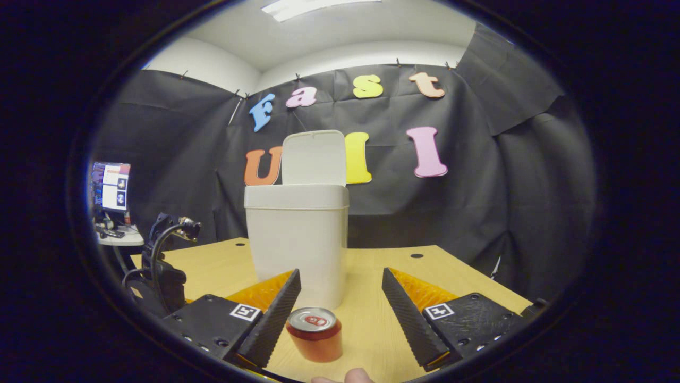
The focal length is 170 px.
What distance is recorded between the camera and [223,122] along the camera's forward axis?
3.397ft

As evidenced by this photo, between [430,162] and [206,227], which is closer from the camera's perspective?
[430,162]

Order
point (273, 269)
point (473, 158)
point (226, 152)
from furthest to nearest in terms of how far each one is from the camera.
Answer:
point (226, 152) > point (473, 158) > point (273, 269)

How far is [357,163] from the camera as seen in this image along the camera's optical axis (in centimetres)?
82.3

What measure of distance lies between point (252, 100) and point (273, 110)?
0.415 m

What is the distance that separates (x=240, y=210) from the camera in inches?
37.78

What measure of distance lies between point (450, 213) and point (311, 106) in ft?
3.541

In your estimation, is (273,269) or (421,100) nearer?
(273,269)

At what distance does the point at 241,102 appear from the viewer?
112.6 centimetres

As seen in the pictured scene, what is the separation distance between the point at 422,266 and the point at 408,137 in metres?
0.673

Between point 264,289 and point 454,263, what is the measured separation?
2.034 ft

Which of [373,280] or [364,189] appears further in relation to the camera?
[364,189]

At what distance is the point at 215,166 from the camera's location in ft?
3.285

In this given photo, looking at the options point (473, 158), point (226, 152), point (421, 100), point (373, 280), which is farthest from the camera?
point (226, 152)

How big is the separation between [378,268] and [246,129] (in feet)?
4.380

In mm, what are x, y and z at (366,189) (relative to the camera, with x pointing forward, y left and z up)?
(796, -116, 46)

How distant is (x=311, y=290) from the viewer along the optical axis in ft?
0.929

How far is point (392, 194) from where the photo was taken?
2.482ft

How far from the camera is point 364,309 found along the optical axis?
0.972 ft

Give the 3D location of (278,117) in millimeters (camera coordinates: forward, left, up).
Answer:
(998, 440, 629)

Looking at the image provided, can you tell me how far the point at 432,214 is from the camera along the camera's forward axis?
2.341 feet

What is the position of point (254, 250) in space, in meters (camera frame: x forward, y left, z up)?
(0.289, 0.173, -0.118)

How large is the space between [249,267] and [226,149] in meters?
1.060
